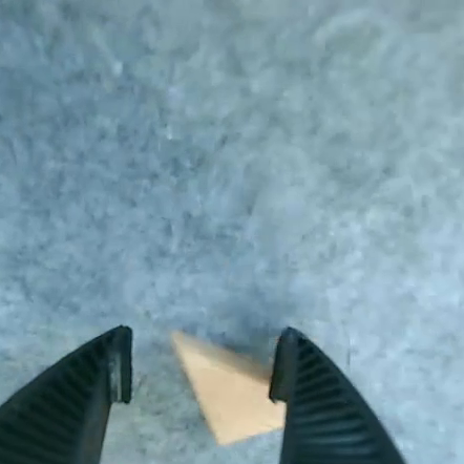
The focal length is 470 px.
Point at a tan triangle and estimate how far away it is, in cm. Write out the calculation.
Position in the image: (231, 395)
Endpoints: (195, 394), (262, 364)
Span in pixels = sqrt((262 - 195)^2 + (394 - 364)^2) = 73 px
Real span: about 2.0 cm
Distance from the camera = focal length * real span / span in pixels = 470 * 2.0 / 73 = 12.9 cm
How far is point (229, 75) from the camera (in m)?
0.10
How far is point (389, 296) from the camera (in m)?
0.12
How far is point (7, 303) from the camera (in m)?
0.12
